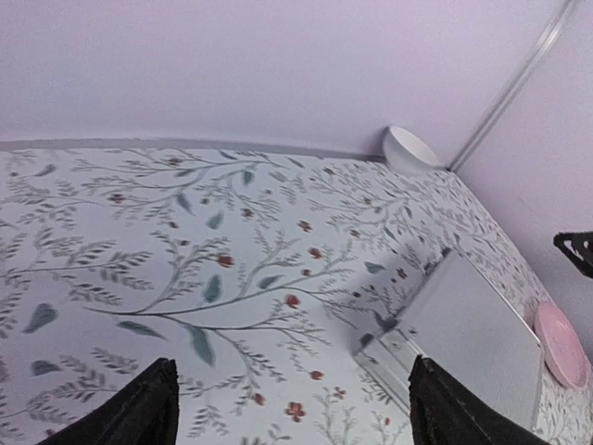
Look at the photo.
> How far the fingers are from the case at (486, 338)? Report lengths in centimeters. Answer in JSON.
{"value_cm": 28.0}
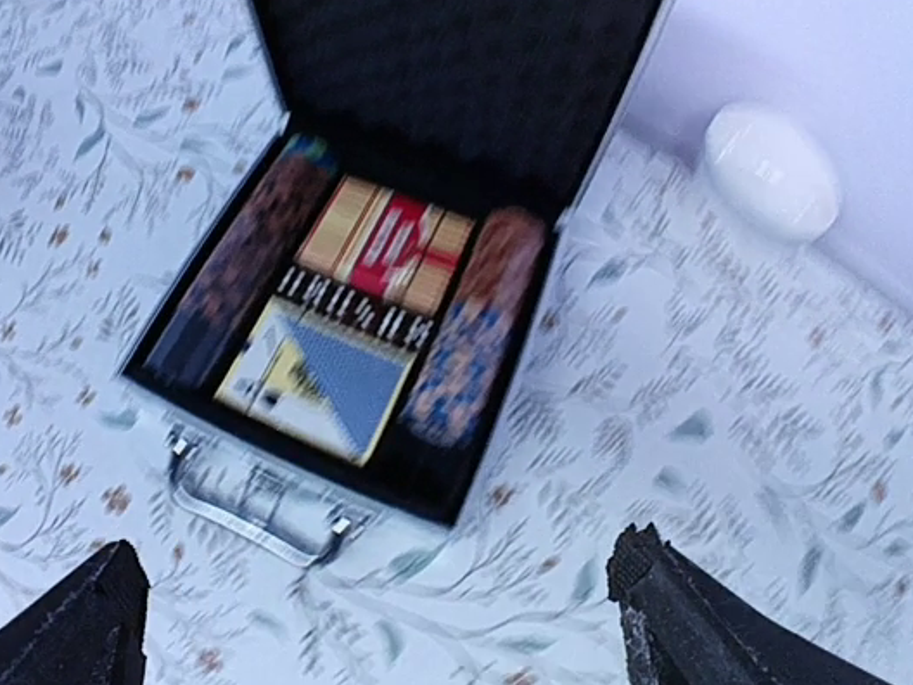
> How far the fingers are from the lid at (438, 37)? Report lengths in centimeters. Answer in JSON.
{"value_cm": 23.8}
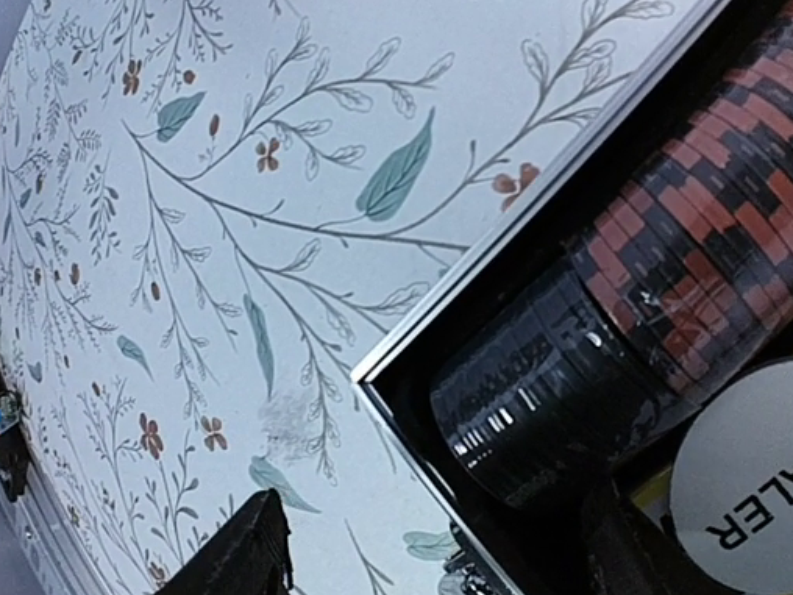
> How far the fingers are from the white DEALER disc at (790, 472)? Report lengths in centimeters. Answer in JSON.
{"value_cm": 6.7}
